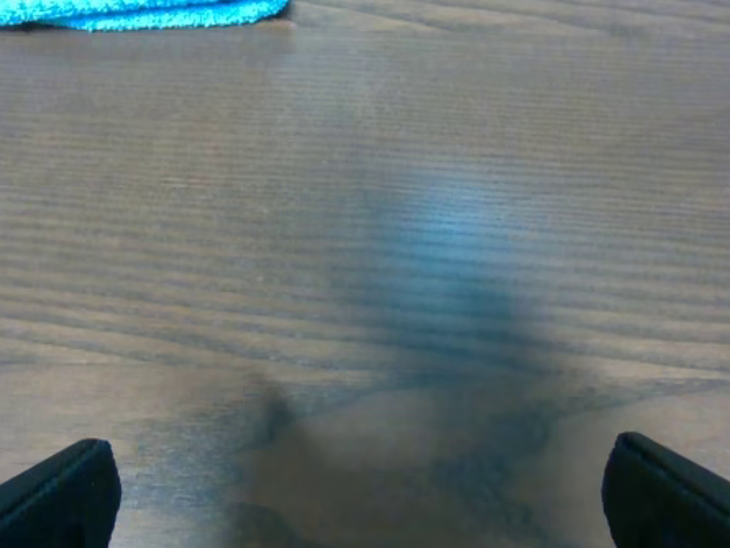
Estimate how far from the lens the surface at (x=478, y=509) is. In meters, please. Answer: About 0.165m
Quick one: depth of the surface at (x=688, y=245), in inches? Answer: About 8.4in
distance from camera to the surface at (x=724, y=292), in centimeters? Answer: About 20.3cm
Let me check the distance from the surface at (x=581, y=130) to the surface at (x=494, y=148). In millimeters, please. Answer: About 42mm
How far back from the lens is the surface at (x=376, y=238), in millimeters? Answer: About 210mm
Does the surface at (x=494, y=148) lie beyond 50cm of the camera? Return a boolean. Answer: False
